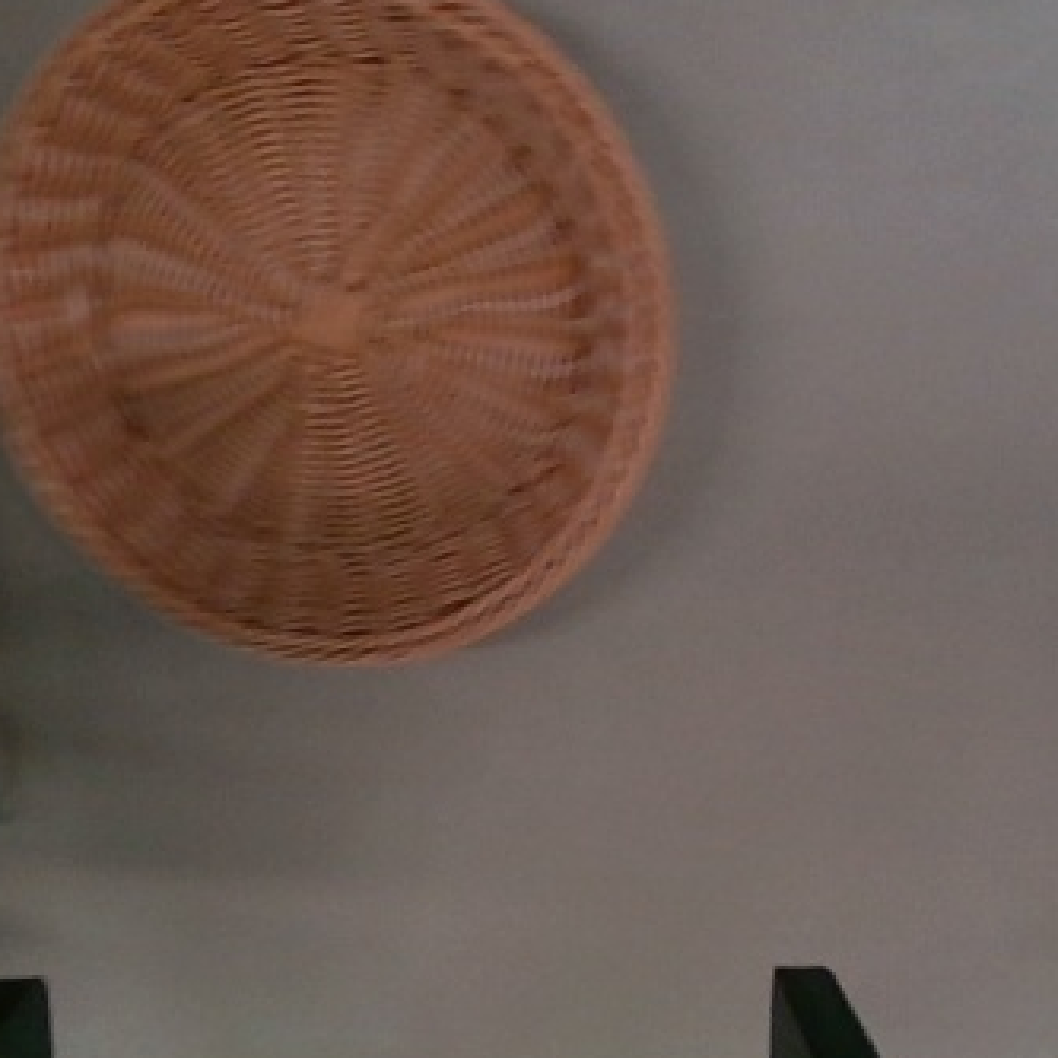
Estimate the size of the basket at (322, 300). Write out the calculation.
Physical size ~ 29.2 cm
Opposite edges: (64, 43), (583, 562)
Apparent size = sqrt((583 - 64)**2 + (562 - 43)**2) = 734 px
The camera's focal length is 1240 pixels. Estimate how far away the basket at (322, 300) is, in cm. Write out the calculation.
Distance from the camera = focal length * physical size / apparent size = 1240 * 29.2 / 734 = 49.3 cm
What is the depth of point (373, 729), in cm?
62.6
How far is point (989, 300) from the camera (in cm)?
54.0
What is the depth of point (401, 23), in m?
0.48
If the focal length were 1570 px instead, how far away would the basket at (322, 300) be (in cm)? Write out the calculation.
Distance from the camera = focal length * physical size / apparent size = 1570 * 29.2 / 734 = 62.5 cm
